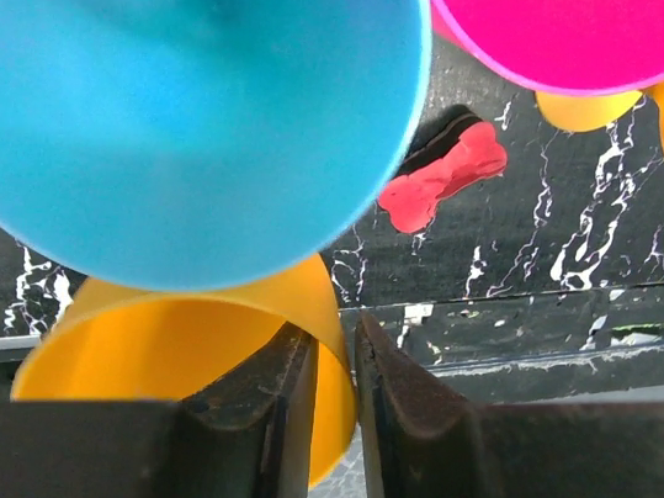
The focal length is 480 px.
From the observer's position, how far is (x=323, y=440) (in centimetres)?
14.5

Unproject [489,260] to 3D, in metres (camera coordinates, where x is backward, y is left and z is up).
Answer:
(-0.327, -0.108, -0.008)

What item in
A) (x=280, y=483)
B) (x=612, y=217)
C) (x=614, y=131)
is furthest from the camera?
(x=612, y=217)

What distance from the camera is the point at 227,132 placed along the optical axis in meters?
0.136

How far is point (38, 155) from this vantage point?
4.01 inches

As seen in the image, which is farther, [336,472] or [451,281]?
[336,472]

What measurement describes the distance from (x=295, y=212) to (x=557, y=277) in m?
0.295

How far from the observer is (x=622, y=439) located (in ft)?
0.102

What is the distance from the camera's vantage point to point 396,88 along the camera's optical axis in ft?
0.299

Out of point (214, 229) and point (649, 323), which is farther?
point (649, 323)

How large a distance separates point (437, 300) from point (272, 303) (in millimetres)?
243

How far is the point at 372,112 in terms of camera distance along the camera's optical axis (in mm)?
100

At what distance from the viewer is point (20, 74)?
0.102m

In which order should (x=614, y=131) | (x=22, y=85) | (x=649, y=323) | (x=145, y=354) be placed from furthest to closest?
(x=649, y=323)
(x=614, y=131)
(x=145, y=354)
(x=22, y=85)

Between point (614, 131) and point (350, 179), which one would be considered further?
point (614, 131)

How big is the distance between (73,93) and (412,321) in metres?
0.275

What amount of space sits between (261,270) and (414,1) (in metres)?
0.057

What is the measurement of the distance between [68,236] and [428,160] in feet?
0.648

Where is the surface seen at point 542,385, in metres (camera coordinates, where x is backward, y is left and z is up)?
(-0.412, -0.183, -0.118)

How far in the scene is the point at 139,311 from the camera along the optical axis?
0.560ft

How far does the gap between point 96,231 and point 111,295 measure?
0.053 feet

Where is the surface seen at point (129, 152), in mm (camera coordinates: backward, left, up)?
(-124, 51, 25)

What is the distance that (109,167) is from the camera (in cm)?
11.6
